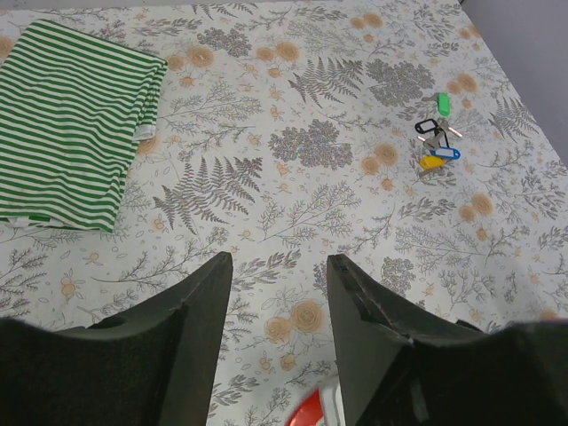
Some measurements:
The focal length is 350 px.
Operator: which is nearer, the surface at <445, 42> or the surface at <59, 71>
Robot: The surface at <59, 71>.
Operator: So how far away from us is the surface at <286, 400> in this picture, in meters?
Robot: 0.385 m.
Operator: For this image, determine the depth of the surface at <178, 205>. Measure in meters.
Robot: 0.432 m.
Operator: Straight-line distance, the surface at <59, 71> to the surface at <204, 56>, in meters?
Robot: 0.197 m.
Operator: how about the surface at <208, 64>, is it farther than 0.28 m from the camera
Robot: Yes.
Operator: how far between the surface at <208, 64> and the surface at <445, 42>
Measure in meters.
Robot: 0.496 m.
